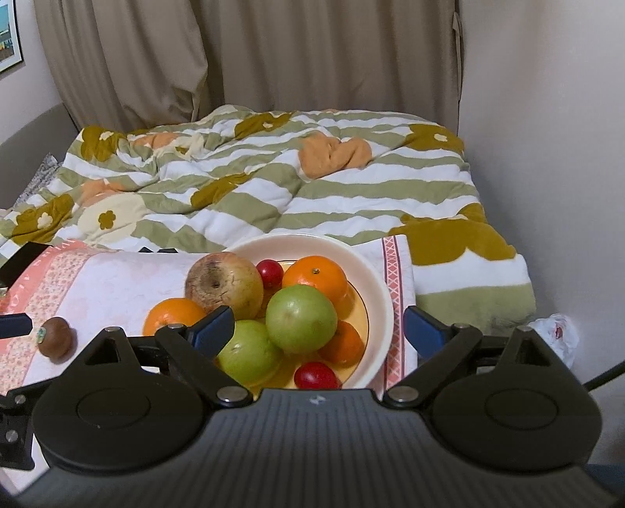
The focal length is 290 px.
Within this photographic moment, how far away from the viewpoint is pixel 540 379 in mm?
50

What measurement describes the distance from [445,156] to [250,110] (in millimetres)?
947

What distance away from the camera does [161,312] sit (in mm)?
194

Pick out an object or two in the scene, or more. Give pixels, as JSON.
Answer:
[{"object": "brown kiwi", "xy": [56, 343]}]

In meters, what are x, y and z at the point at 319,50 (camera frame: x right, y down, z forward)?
(0.013, -0.833, 1.065)

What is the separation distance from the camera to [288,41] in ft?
3.441

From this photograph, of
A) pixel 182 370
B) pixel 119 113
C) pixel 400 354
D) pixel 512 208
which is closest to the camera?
pixel 182 370

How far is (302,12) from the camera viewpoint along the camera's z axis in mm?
941

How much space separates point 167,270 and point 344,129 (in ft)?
2.751

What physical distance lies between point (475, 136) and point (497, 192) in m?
0.263

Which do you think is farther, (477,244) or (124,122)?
(124,122)

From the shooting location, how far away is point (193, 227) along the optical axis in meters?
0.614

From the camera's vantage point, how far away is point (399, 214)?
608 millimetres

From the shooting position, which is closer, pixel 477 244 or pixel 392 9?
pixel 477 244

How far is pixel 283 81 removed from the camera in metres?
1.201

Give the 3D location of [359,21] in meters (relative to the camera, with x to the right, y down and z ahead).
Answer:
(0.176, -0.920, 0.944)

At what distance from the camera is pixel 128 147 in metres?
0.937

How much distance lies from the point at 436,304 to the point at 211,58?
52.19 inches
